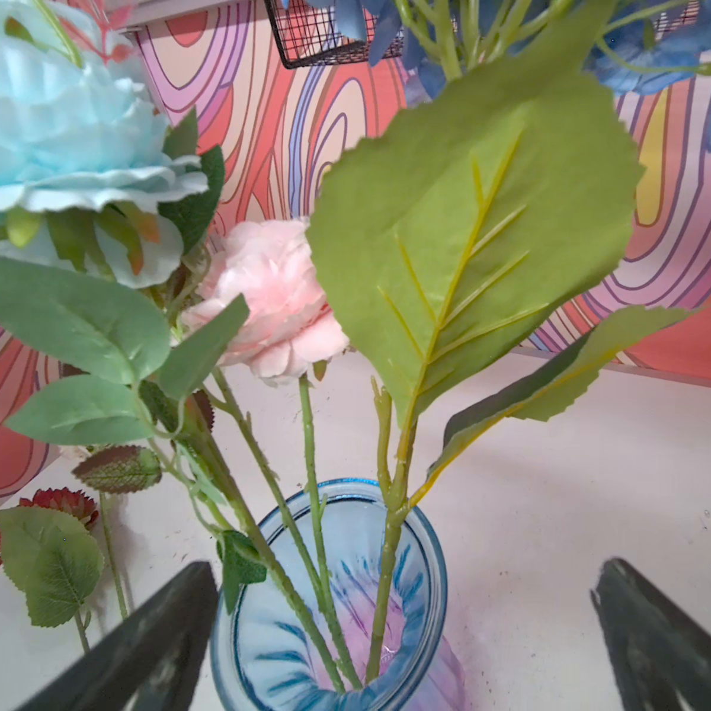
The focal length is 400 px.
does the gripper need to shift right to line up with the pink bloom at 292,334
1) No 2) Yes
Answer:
1
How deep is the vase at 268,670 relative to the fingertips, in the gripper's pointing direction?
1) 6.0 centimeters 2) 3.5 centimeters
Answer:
2
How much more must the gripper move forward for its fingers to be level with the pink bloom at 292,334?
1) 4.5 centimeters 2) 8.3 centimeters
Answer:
2
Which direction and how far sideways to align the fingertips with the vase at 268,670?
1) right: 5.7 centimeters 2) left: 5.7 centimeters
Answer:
2
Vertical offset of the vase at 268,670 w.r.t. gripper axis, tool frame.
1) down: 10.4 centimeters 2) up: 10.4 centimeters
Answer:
1
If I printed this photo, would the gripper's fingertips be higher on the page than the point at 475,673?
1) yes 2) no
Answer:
1
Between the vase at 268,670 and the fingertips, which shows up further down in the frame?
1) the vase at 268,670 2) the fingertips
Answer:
1
